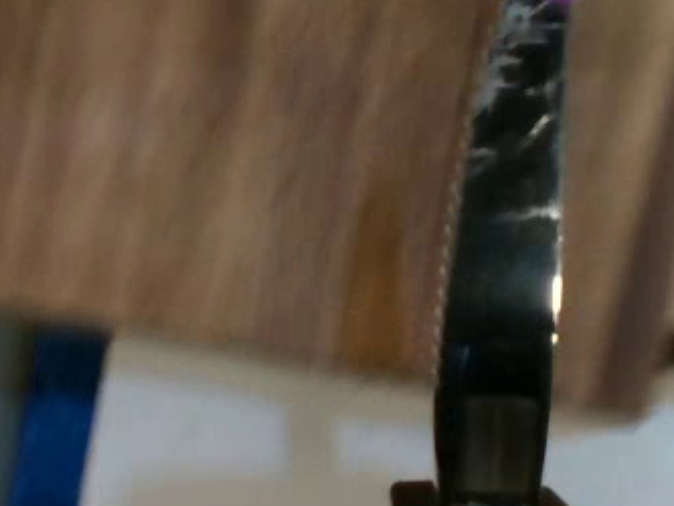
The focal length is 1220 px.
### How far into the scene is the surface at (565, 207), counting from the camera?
Depth: 12.0 in.

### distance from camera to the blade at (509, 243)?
That's 5.9 in.

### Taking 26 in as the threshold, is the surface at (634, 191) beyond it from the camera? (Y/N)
N.

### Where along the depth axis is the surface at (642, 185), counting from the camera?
The surface at (642, 185) sits about 11.9 in away.

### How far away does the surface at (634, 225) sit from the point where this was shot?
Around 11.8 in.

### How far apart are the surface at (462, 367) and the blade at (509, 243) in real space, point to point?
It's about 0.7 in.

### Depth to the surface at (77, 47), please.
It's about 13.2 in away.

